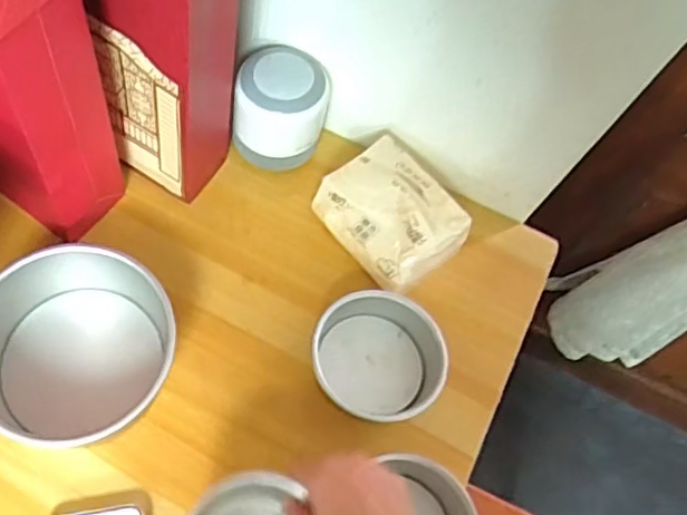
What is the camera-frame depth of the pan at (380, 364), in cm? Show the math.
Edges: (311, 355), (448, 355)
Real span across the view ≈ 11.8 cm
Span in the image = 448 - 311 = 137 px
Focal length ≈ 660 px
Depth = focal length × real span / span in the image = 660 × 11.8 / 137 = 56.8 cm
